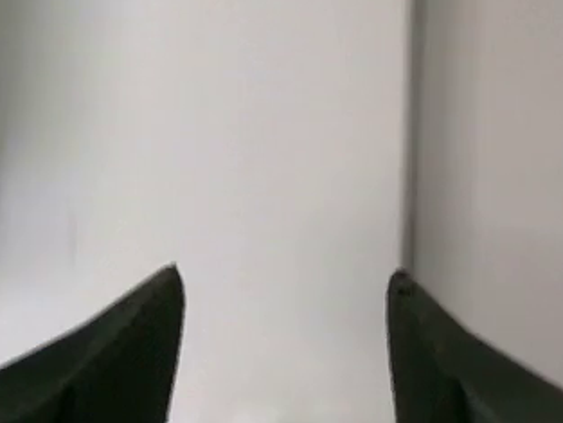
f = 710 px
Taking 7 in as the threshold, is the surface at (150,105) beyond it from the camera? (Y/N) Y
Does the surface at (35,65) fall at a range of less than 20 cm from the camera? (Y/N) N
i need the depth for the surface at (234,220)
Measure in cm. 48.6 cm
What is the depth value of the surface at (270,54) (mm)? 484 mm
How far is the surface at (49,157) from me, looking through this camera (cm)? 46.2 cm
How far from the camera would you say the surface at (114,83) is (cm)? 46.7 cm
